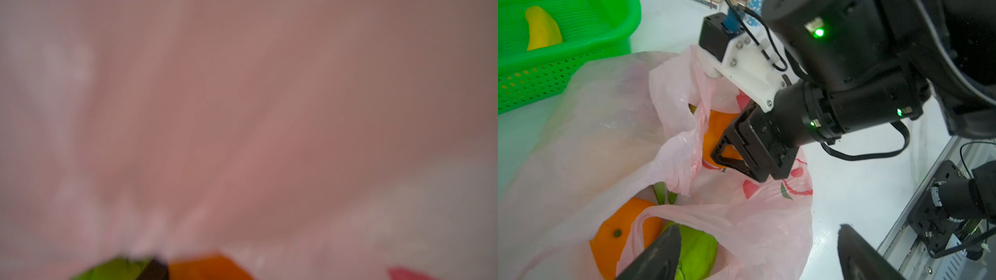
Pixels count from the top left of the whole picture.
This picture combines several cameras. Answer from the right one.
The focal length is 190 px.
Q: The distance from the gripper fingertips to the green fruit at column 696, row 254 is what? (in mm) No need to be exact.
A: The gap is 148 mm.
